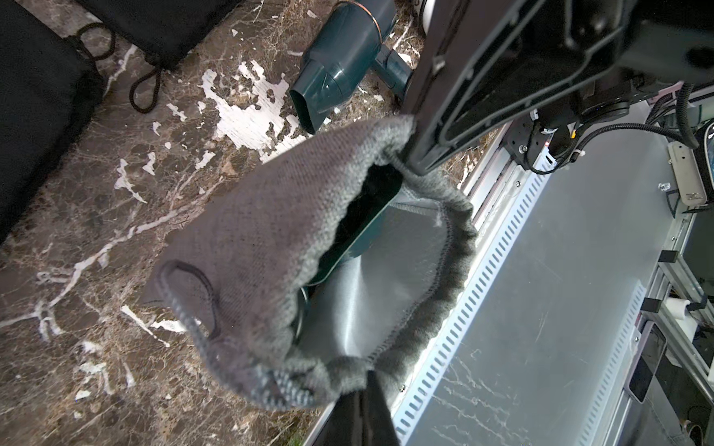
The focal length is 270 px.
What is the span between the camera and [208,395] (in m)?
0.283

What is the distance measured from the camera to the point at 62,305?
0.801ft

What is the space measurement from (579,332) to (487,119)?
59.6 cm

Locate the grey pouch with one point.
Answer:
(253, 246)

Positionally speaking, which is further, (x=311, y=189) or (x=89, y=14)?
(x=89, y=14)

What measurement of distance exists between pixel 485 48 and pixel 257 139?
11.03 inches

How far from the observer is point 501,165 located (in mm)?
449

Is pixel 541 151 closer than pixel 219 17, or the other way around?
pixel 219 17

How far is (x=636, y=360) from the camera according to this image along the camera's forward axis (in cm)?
56.2

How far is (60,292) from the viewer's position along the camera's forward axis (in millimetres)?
244

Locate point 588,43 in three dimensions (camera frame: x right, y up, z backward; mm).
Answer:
(73, 53, -87)

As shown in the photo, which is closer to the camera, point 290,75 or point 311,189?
point 311,189

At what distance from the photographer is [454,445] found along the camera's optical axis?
0.391 metres

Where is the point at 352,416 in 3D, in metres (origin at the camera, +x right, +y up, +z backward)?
(-0.001, -0.047, -0.069)

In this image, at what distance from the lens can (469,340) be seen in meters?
0.409

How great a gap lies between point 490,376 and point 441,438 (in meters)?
0.114

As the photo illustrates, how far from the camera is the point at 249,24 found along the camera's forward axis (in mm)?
311

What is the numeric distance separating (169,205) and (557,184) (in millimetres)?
597
